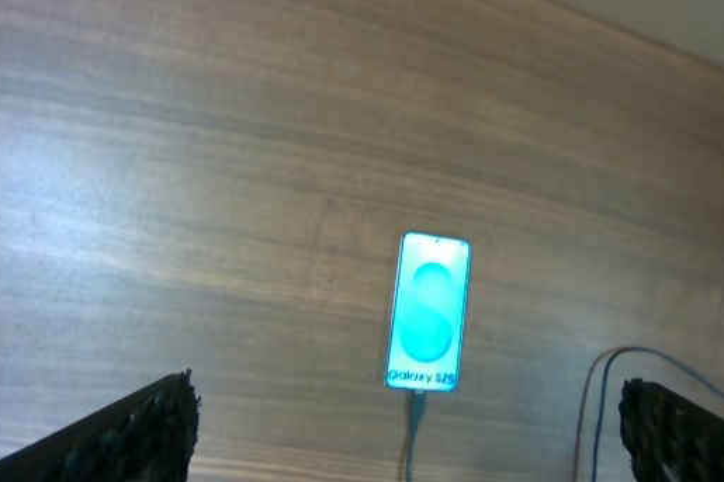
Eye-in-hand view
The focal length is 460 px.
Robot, how far are your fingertips from the phone @ (435, 256) in inches? Answer: Distance is 13.7 in.
